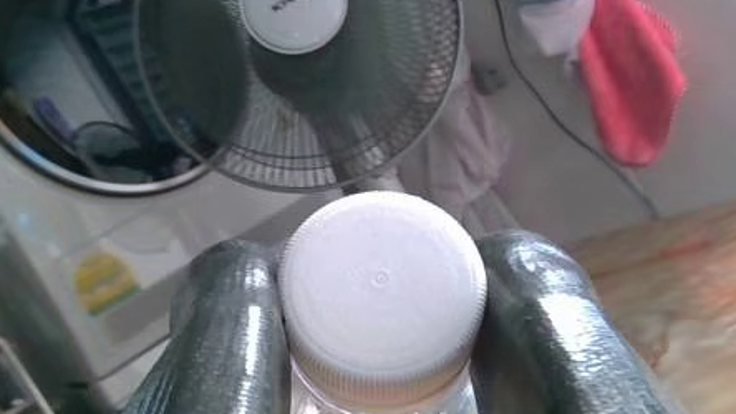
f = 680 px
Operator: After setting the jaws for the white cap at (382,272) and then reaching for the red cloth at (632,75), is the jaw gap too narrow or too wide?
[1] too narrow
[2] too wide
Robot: [1] too narrow
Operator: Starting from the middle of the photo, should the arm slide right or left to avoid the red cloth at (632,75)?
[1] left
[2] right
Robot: [1] left
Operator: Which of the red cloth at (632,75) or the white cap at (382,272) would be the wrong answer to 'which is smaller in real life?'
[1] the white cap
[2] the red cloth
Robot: [2] the red cloth
